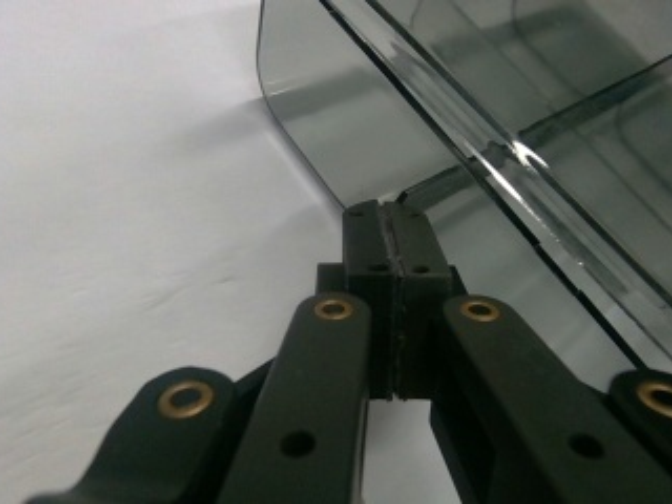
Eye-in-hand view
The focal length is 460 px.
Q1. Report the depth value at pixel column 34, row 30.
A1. about 0.130 meters

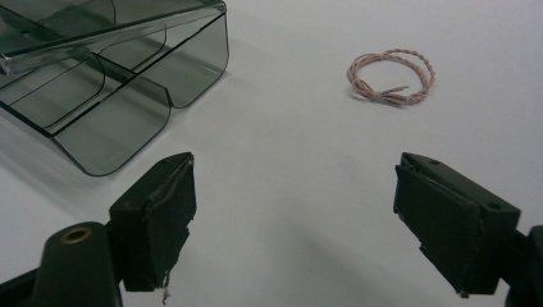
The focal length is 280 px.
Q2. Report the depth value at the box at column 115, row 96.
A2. about 0.132 meters

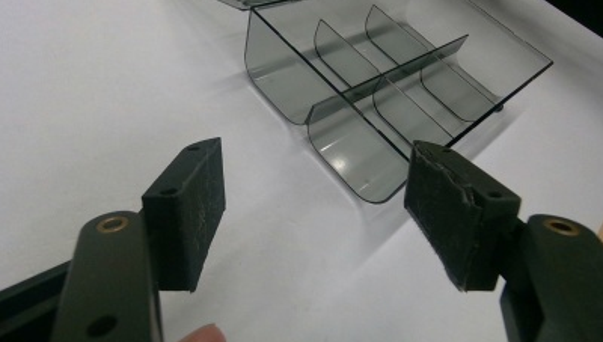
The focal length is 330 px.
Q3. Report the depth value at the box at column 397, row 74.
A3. about 0.227 meters

